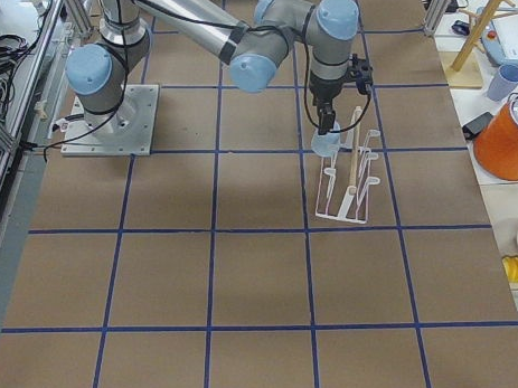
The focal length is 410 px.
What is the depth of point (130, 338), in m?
0.935
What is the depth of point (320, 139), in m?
1.034
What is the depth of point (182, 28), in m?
0.723
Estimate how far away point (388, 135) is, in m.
1.201
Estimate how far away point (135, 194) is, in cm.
111.7
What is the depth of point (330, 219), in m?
1.074
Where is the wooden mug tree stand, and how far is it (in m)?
(464, 62), 1.420 m
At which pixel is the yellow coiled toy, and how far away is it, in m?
(517, 271), 1.041 m
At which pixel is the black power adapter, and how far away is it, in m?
(468, 131), 1.260 m
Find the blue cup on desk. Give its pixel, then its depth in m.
(508, 76), 1.307 m
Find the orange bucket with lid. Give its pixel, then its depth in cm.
(515, 138), 107.8 cm
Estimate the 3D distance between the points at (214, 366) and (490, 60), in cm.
131.4
